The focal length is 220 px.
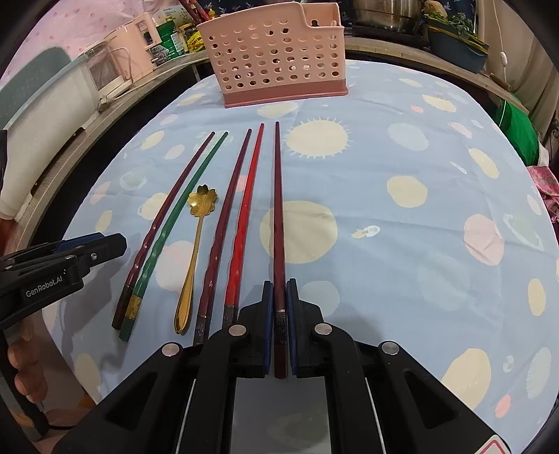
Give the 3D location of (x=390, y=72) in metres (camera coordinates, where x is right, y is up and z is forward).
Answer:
(0.225, 0.333, 0.306)

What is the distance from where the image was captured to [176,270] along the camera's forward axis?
0.491 feet

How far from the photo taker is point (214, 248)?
150 mm

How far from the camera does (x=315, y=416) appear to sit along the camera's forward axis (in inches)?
3.39

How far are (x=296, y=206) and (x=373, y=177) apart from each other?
0.069 m

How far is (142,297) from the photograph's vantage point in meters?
0.141

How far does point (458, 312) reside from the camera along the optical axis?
0.318ft

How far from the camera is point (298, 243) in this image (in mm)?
144

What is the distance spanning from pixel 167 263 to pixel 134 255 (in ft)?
0.149

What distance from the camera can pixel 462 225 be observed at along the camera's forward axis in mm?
124

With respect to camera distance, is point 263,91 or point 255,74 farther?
point 263,91

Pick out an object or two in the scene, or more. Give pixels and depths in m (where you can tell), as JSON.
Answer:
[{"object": "pink perforated utensil holder", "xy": [279, 59], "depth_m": 0.211}, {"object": "planter", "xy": [454, 48]}, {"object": "gold flower spoon", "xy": [198, 223], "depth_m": 0.169}]

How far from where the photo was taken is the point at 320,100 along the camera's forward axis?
24.1cm

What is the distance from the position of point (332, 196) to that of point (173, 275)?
13.5 centimetres

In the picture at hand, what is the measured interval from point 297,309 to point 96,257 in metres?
0.147

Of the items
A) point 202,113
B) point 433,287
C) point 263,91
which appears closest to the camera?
point 433,287

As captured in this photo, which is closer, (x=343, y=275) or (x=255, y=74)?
(x=343, y=275)

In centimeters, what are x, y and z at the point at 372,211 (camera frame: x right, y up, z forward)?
(6.6, 1.7, 14.7)
